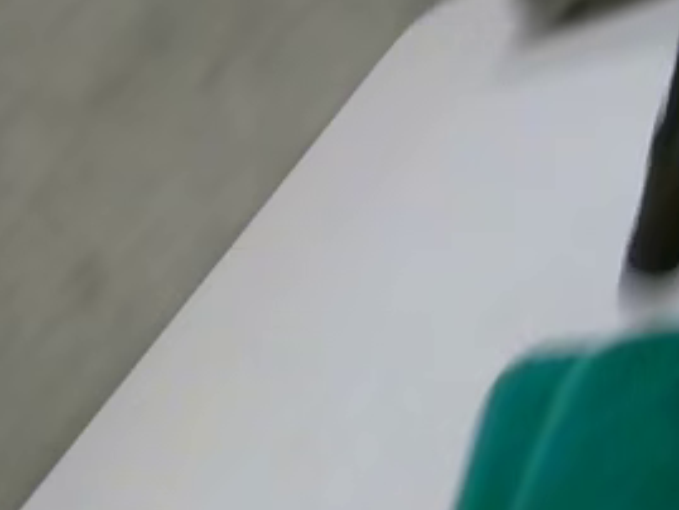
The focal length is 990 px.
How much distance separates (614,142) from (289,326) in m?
0.212

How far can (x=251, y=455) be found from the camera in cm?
50.2

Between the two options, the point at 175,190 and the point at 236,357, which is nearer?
the point at 236,357

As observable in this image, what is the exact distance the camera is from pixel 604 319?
15.86 inches

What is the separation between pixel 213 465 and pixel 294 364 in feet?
0.225

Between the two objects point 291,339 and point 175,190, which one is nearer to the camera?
point 291,339

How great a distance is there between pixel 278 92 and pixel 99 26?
0.167 metres

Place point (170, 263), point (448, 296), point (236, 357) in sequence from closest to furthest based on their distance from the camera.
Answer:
point (448, 296)
point (236, 357)
point (170, 263)

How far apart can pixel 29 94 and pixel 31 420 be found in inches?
8.88

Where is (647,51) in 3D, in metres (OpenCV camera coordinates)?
(0.171, -0.113, 0.555)

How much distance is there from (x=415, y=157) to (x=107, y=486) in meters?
0.283

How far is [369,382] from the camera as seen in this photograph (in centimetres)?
48.0

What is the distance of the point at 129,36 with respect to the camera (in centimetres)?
73.8

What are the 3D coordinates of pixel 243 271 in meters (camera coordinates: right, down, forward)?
(-0.070, 0.011, 0.715)

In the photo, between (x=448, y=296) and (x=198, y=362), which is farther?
(x=198, y=362)

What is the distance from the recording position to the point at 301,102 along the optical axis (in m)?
0.836

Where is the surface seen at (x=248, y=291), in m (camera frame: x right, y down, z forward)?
(-0.063, 0.024, 0.680)

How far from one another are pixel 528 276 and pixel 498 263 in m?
0.027

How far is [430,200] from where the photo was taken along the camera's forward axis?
1.943 feet

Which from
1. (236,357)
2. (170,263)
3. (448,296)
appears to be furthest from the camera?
(170,263)

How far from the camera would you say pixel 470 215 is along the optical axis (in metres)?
0.546

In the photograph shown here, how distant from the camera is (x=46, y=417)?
67.3cm

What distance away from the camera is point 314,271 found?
2.061 feet
